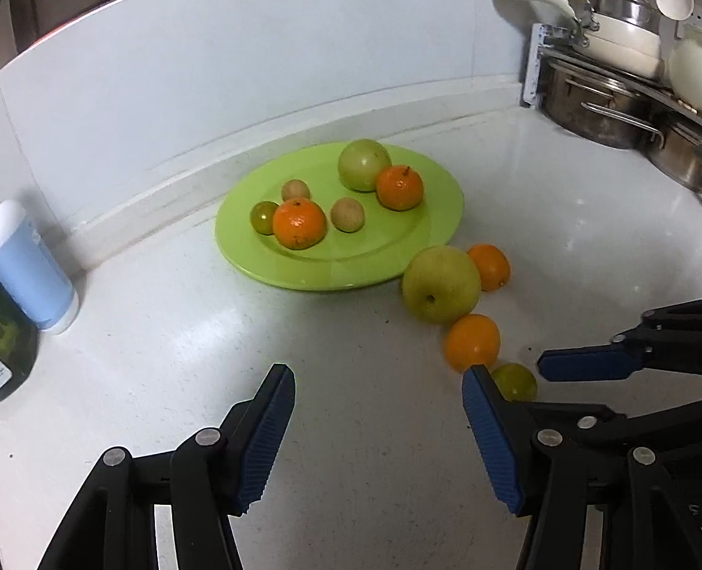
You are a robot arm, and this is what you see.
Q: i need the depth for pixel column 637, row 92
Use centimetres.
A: 31.0
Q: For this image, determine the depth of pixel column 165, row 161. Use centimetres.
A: 29.9
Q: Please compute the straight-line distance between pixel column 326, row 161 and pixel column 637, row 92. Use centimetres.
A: 47.3
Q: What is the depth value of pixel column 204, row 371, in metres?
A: 0.208
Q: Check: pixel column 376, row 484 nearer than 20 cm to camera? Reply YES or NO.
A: YES
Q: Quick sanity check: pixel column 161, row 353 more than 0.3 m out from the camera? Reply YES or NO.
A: NO
